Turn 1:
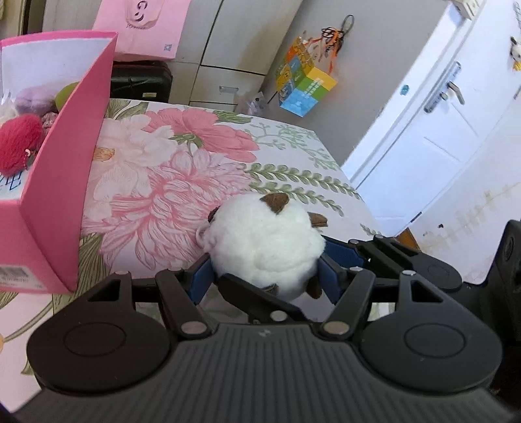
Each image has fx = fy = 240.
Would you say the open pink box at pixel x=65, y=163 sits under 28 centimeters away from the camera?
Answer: yes
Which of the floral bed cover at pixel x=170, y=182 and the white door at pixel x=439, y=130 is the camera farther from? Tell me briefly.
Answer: The white door is the more distant one.
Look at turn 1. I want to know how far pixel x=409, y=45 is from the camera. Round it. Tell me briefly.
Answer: About 48 centimeters from the camera.
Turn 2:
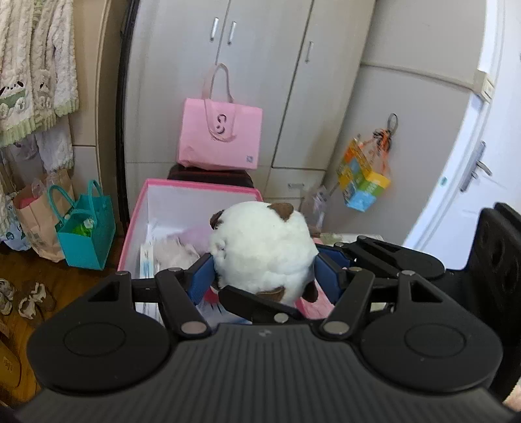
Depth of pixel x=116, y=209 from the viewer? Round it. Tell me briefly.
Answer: Close to 112 centimeters.
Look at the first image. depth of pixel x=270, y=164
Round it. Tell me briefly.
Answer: I'd say 33 centimeters.
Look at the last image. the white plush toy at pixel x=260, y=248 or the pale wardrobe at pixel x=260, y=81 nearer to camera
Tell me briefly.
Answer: Should be the white plush toy.
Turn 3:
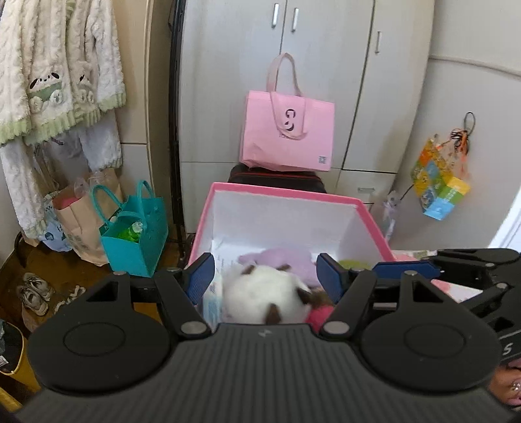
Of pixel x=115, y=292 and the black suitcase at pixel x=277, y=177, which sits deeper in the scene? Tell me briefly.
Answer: The black suitcase at pixel x=277, y=177 is the more distant one.
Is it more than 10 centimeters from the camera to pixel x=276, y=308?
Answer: yes
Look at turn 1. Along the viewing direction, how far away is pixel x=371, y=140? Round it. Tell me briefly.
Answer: Close to 68 centimeters.
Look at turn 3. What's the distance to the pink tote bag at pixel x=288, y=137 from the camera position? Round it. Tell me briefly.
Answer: The depth is 80 centimeters.
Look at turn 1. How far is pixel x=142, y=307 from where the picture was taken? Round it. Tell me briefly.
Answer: I'd estimate 15 centimeters.
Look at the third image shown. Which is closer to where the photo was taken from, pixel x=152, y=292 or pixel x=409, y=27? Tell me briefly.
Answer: The closer one is pixel x=152, y=292.
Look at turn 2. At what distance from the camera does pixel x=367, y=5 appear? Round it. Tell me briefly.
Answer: Approximately 83 centimeters.
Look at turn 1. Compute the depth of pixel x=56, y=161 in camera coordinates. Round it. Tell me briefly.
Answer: Looks like 10 centimeters.
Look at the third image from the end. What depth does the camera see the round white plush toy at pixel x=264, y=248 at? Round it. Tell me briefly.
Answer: It's roughly 13 centimeters from the lens.
